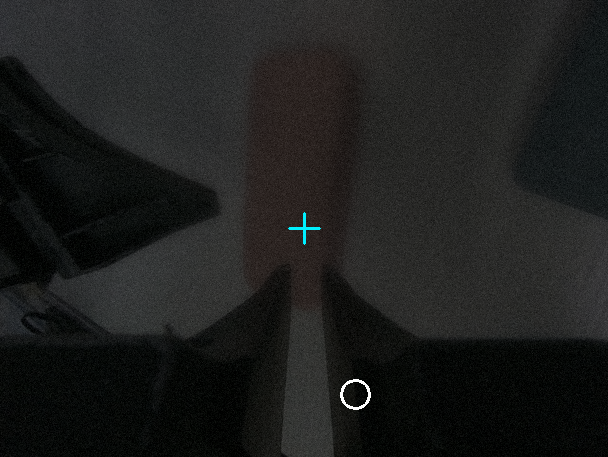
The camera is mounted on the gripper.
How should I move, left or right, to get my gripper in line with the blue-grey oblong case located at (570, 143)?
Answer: right
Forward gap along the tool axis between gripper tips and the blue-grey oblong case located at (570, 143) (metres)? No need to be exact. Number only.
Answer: 0.04
